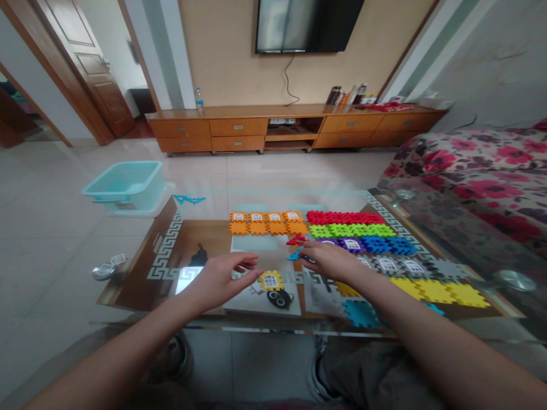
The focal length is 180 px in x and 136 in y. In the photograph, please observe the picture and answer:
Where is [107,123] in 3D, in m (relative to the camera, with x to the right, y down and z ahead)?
(-1.990, -1.318, 1.713)

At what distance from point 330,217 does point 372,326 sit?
324 mm

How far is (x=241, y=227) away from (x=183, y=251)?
1.460ft

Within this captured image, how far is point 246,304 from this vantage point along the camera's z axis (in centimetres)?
54.1

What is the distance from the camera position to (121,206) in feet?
1.470

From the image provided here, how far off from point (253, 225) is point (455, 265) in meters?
0.468

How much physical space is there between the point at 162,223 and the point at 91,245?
726 mm

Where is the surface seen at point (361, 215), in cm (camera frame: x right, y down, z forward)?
(25.3, 4.4, 61.1)

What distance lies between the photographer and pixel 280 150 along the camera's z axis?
1.927 m

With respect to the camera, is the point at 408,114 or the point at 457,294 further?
the point at 408,114

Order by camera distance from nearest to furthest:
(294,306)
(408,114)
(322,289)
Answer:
1. (294,306)
2. (322,289)
3. (408,114)

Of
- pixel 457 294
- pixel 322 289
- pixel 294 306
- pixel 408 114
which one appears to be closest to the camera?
pixel 457 294

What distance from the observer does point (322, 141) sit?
185.0 cm

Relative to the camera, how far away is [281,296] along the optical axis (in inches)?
21.37

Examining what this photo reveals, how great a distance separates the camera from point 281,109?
5.972 feet

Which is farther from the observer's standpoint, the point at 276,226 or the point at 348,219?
the point at 348,219

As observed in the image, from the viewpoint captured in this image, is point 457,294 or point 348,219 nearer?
point 457,294

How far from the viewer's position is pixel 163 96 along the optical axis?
4.708 ft

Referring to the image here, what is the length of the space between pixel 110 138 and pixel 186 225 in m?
2.271

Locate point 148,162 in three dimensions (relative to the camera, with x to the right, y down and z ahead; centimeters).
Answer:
(-42.8, -19.7, 52.6)

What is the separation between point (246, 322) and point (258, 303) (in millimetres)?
217

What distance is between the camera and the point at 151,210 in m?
0.520

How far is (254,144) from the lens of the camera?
1746 millimetres
